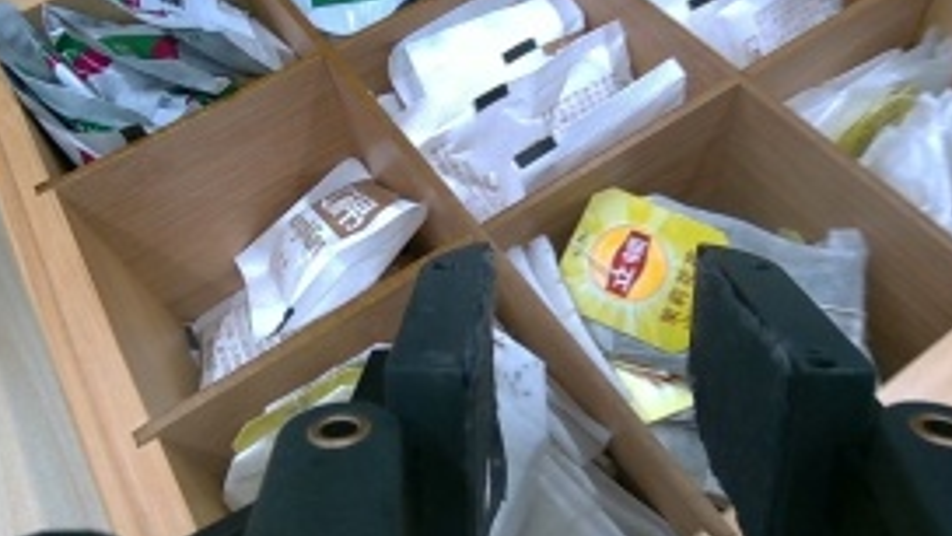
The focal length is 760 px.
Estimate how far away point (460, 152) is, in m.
0.18
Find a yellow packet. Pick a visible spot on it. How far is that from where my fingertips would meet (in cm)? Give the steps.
Where the fingertips would meet: at (587, 299), depth ≈ 11.2 cm
Yellow packet: at (635, 243), depth ≈ 15.9 cm
Forward = object depth - fingertip depth = 15.9 - 11.2 = 4.7 cm
Right of the fingertips ≈ 1.4 cm
Down from the fingertips ≈ -0.9 cm
Distance = √(forward² + right² + down²) = √(4.7² + 1.4² + (-0.9)²) = 5.0 cm
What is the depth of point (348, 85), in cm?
17.8
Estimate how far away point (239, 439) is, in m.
0.14
